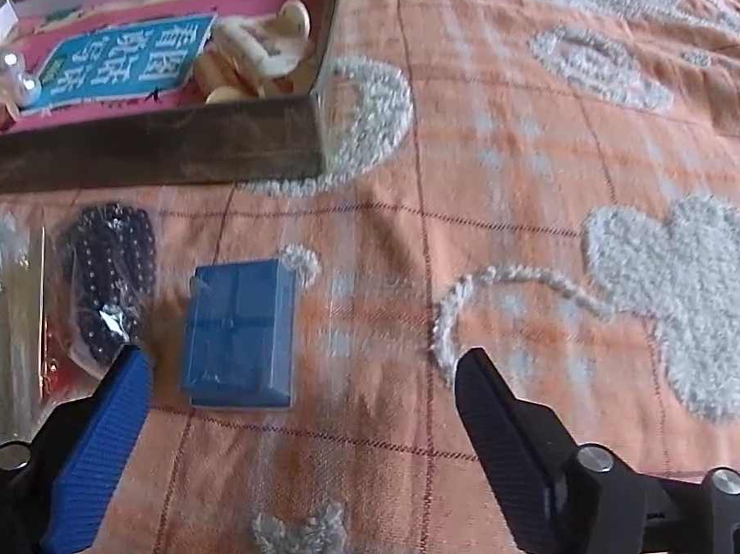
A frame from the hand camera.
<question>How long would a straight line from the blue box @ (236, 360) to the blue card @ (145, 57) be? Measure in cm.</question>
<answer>21.2 cm</answer>
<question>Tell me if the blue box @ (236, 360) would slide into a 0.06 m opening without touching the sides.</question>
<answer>Yep</answer>
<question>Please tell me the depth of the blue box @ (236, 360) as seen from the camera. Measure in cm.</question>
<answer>13.5 cm</answer>
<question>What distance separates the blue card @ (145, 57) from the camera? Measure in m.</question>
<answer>0.277 m</answer>
